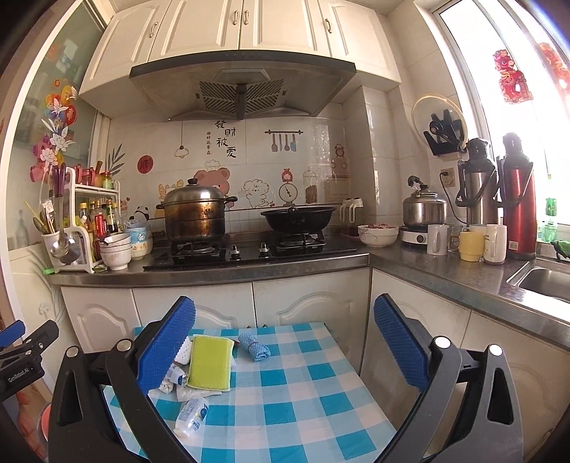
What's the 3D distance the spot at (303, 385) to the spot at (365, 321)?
459 millimetres
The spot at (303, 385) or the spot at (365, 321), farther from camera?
the spot at (365, 321)
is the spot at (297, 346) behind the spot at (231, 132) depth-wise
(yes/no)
no
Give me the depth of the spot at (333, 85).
811 millimetres
